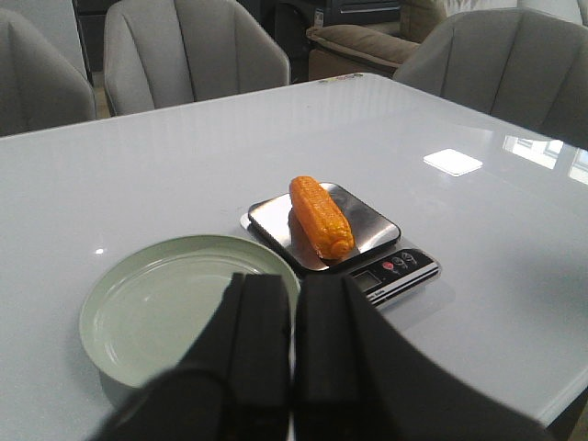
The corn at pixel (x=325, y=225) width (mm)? approx. 42 mm
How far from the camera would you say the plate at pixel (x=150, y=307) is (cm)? approx. 43.1 cm
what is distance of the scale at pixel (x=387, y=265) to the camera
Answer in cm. approx. 47.4 cm
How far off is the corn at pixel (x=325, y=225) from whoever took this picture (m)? approx. 0.442 m
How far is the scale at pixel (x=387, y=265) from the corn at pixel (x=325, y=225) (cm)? approx. 8.6 cm
